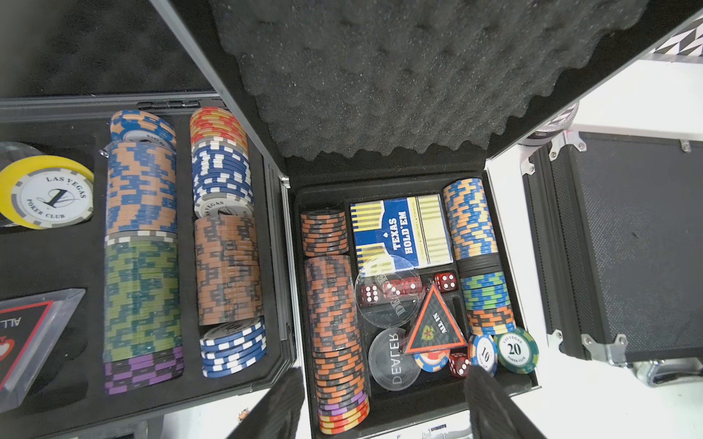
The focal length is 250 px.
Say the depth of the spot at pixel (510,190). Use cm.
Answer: 29.0 centimeters from the camera.
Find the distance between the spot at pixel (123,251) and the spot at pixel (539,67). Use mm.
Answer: Estimated: 269 millimeters.
